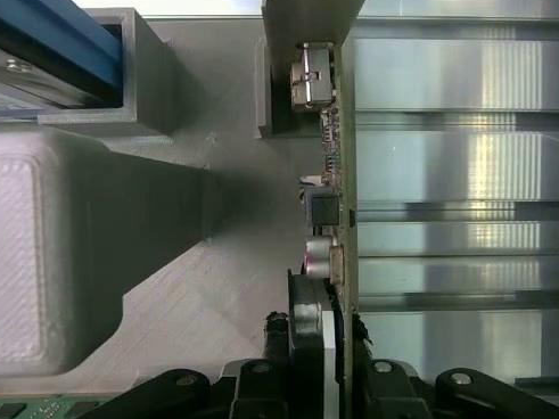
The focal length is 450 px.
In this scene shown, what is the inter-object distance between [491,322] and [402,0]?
5.75 inches

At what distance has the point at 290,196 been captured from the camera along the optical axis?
18.9 cm

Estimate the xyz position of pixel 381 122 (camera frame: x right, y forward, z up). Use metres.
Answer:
(0.044, 0.192, 0.038)

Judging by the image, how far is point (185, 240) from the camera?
0.140m

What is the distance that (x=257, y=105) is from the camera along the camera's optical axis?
0.490 ft

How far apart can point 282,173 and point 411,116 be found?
6.1 cm

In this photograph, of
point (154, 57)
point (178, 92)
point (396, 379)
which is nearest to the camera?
point (396, 379)

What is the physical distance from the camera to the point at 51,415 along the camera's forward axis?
0.180 meters

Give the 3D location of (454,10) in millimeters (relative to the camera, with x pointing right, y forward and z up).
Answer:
(76, 188, 86)

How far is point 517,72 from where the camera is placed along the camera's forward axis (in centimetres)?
18.9

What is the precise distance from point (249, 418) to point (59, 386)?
14.4cm

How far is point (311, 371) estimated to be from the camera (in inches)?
4.49

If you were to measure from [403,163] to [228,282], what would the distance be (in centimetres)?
9.1

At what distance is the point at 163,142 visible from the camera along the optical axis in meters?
0.188

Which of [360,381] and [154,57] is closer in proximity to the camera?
[360,381]

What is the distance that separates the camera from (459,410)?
3.77 inches

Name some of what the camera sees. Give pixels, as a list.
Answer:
- card (331, 180)

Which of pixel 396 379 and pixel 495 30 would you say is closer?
pixel 396 379
